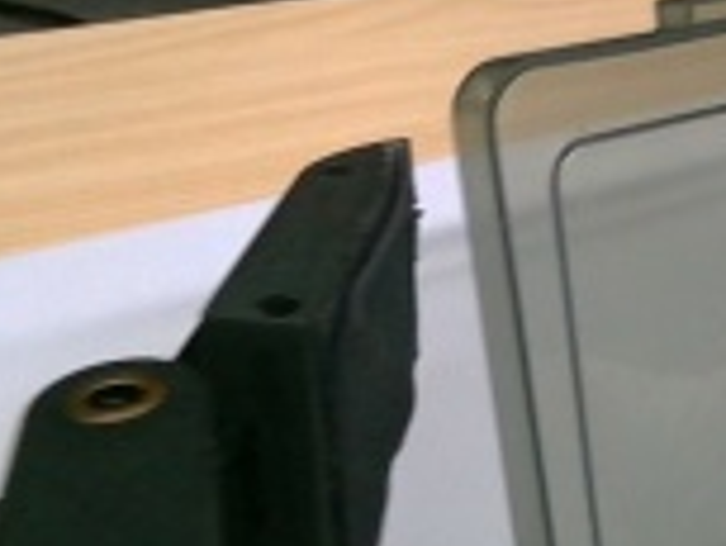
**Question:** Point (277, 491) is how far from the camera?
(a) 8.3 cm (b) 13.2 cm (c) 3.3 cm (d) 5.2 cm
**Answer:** a

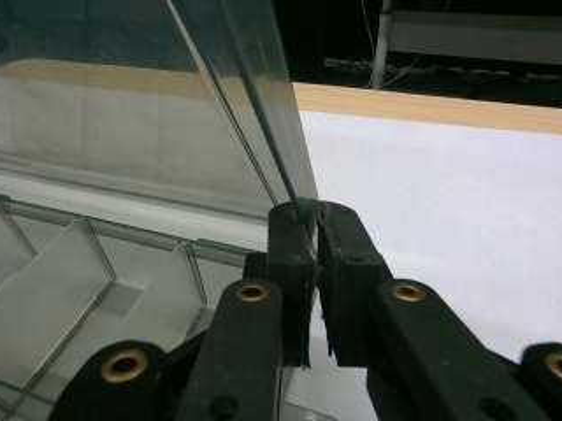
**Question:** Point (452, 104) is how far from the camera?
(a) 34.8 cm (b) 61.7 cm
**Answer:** a

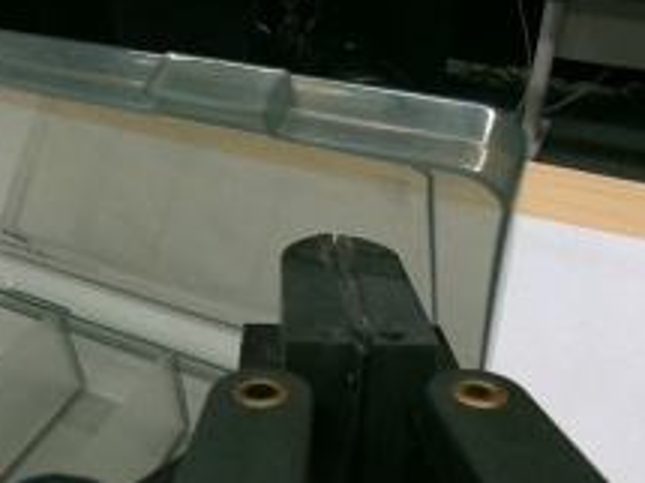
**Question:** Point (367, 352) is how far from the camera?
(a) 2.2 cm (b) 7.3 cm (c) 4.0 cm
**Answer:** b

